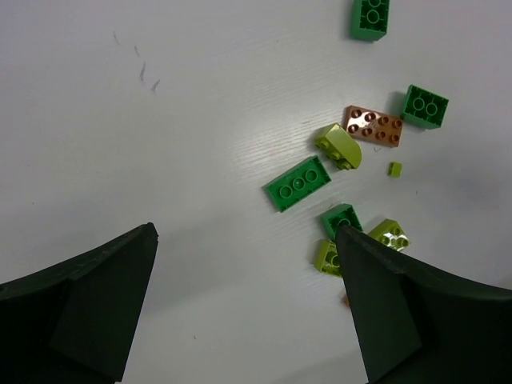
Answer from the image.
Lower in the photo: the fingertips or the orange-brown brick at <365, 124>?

the fingertips

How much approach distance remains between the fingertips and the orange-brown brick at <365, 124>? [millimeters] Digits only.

187

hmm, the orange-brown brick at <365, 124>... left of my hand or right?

right

